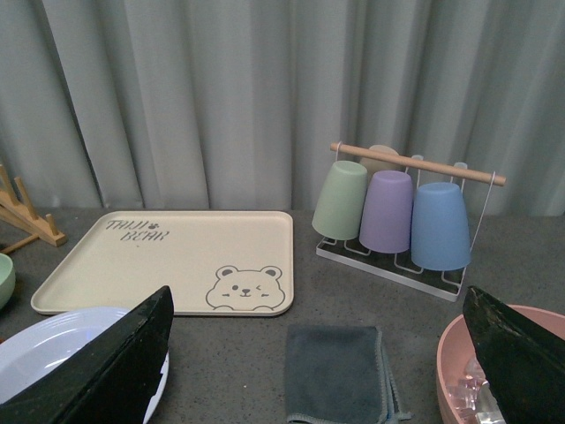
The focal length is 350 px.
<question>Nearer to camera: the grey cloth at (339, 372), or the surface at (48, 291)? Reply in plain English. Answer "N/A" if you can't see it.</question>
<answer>The grey cloth at (339, 372) is closer.</answer>
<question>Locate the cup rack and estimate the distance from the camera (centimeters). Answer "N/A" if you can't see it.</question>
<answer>(388, 271), 55.4cm</answer>
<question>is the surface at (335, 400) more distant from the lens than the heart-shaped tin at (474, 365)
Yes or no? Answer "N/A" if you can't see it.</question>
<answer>N/A</answer>
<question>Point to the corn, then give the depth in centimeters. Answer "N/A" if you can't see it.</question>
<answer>N/A</answer>
